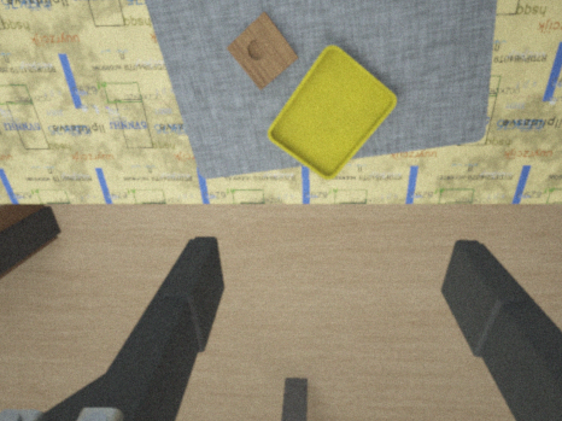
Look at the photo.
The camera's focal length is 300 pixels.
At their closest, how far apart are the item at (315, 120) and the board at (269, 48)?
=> Approximately 0.019 meters.
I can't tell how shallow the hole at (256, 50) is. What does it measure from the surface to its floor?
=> Approximately 0.009 meters.
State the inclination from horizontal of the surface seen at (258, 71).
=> Approximately 0 degrees.
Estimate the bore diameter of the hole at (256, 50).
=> Approximately 0.022 meters.
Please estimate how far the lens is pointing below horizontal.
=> Approximately 61 degrees.
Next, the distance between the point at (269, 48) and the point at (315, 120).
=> Approximately 0.104 meters.
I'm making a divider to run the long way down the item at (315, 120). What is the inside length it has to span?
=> Approximately 0.133 meters.
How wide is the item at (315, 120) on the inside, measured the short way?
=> Approximately 0.104 meters.
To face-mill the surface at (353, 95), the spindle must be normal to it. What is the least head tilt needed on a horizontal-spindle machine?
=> Approximately 90 degrees.
